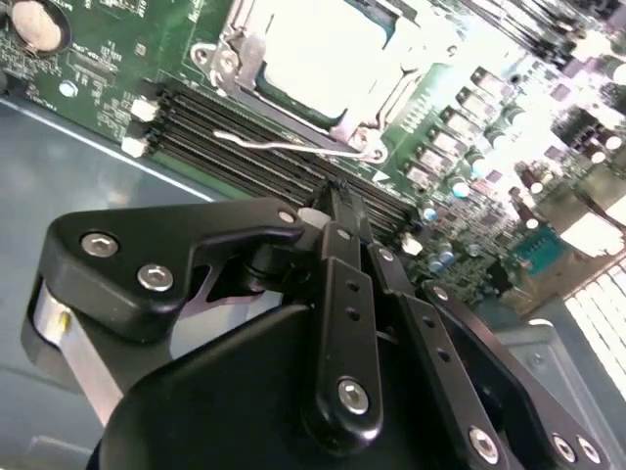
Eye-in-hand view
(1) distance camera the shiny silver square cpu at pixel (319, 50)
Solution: 16.3 cm
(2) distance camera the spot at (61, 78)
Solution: 18.6 cm
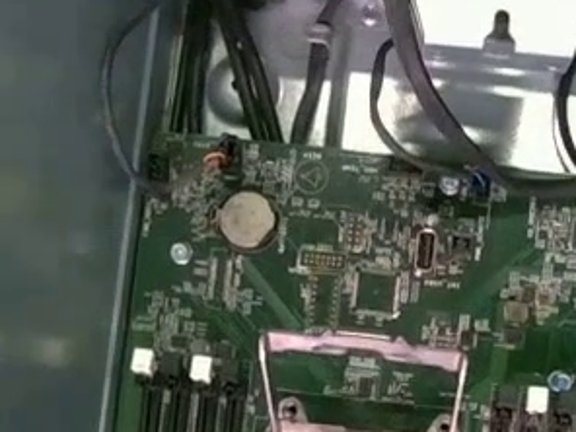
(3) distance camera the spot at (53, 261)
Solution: 23.8 cm
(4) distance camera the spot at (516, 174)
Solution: 27.8 cm
